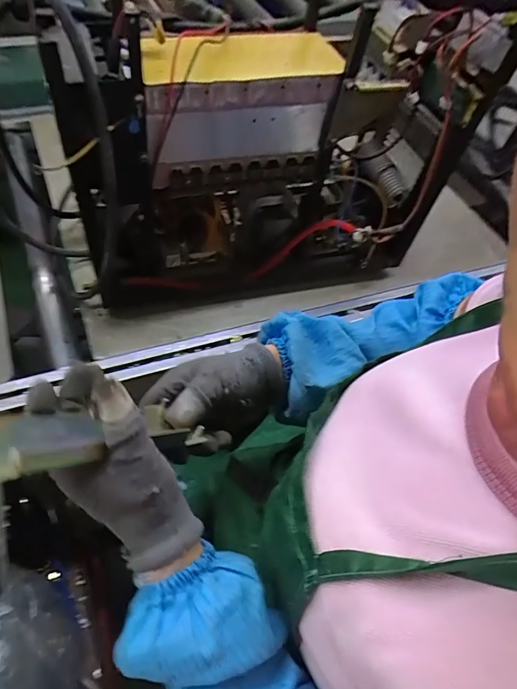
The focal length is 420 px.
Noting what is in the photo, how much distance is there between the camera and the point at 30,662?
0.307 meters

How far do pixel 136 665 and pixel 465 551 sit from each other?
20.2 centimetres

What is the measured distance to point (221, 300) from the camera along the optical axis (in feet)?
2.000

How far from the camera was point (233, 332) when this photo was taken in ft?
1.909

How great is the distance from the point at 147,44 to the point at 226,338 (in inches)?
12.82

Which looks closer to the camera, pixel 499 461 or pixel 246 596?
pixel 499 461

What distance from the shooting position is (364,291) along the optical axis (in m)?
0.669

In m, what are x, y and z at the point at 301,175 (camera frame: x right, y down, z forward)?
(0.047, -0.202, 0.556)

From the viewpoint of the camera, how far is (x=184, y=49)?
1.505 ft

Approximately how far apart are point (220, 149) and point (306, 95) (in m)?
0.102

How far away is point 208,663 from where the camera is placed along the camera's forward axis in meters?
0.216

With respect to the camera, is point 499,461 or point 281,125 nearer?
point 499,461

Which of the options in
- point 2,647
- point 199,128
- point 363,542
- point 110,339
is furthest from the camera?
point 110,339

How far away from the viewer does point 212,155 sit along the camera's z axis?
1.643 ft

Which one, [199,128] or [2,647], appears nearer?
[2,647]

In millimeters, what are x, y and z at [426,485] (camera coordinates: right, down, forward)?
(80, 70, 204)

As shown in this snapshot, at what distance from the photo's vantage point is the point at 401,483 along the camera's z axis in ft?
0.703

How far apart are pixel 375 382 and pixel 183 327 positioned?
0.330 m

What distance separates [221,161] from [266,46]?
13.5cm

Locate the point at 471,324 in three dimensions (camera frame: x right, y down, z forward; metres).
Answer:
(0.136, -0.010, 0.293)

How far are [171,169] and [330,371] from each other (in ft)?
0.967

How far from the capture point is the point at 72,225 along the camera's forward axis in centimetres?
63.6

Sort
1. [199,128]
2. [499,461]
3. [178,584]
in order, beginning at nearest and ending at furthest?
[499,461]
[178,584]
[199,128]
